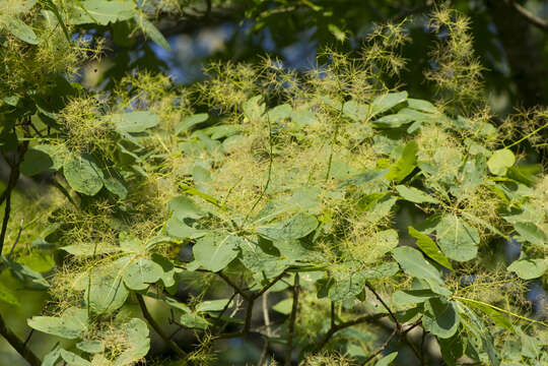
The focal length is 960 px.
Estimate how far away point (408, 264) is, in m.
0.903
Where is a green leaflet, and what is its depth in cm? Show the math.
Pixel: (290, 228)
Edge pixels: (257, 233), (317, 222)
Span in the image = sqrt((317 - 257)^2 + (233 - 222)^2) = 61 px
Actual span: about 5.6 cm
Distance from the camera = focal length * actual span / span in the image = 960 * 5.6 / 61 = 88.1 cm
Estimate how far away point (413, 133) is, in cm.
112.6
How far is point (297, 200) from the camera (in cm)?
90.8
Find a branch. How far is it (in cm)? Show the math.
Pixel: (345, 326)
Edge pixels: (312, 351), (388, 313)
Span in the image = sqrt((388 - 312)^2 + (351 - 313)^2) = 85 px
Actual span: about 9.3 cm
Distance from the camera = focal length * actual span / span in the image = 960 * 9.3 / 85 = 105.0 cm
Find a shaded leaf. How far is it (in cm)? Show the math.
Pixel: (429, 247)
Edge pixels: (407, 227), (452, 269)
Span in the image = sqrt((452 - 407)^2 + (269 - 227)^2) = 62 px
Actual span: about 5.8 cm
Distance from the camera = focal length * actual span / span in the image = 960 * 5.8 / 62 = 89.8 cm
